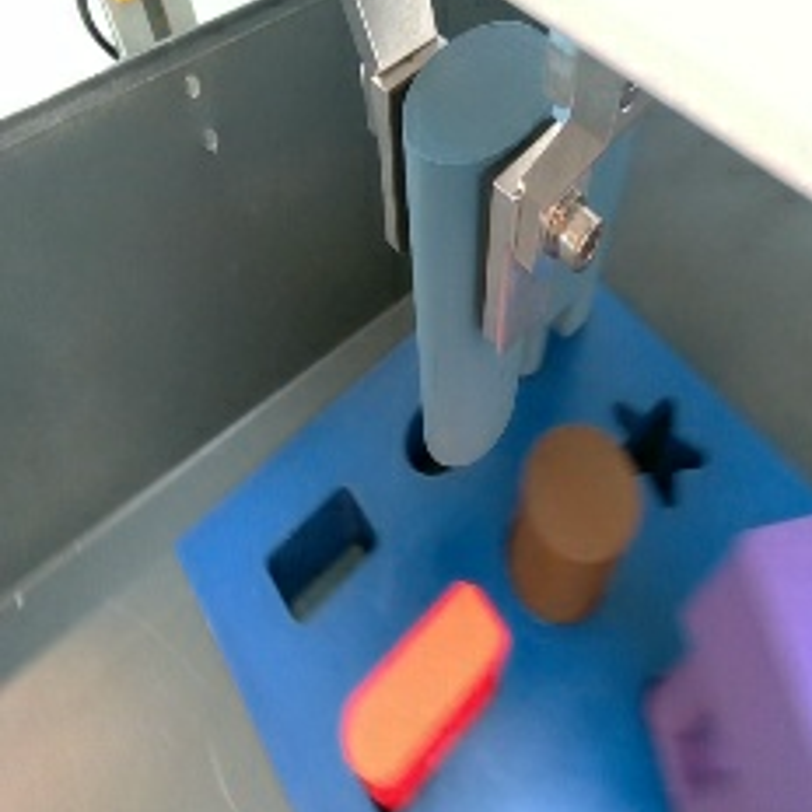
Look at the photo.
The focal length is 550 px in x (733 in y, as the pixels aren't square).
<question>In this image, is the brown cylinder narrower than 7.6 cm? Answer yes or no.</question>
<answer>yes</answer>
